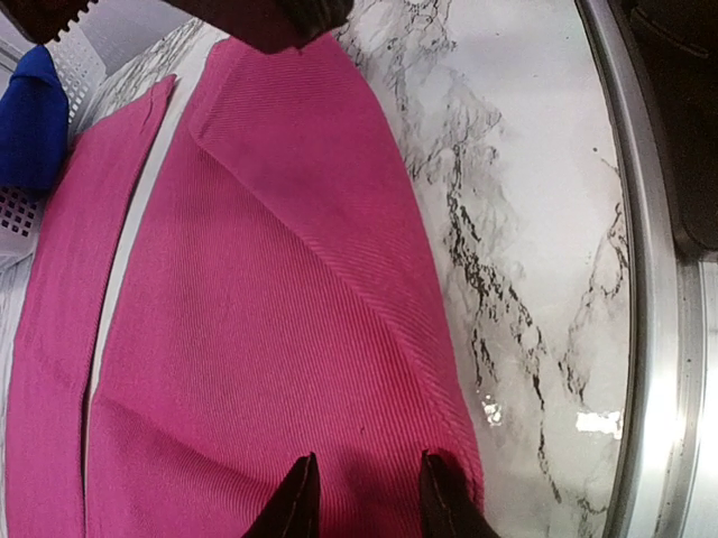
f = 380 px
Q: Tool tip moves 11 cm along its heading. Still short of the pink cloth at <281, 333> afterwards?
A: No
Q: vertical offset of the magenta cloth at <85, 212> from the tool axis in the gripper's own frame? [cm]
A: Up by 3.3 cm
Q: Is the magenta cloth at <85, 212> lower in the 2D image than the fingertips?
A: No
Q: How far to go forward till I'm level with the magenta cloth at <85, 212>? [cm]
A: 17.9 cm
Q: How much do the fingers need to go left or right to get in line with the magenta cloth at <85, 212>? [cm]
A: Left by 22.5 cm
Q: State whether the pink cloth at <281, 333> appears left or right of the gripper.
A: Left
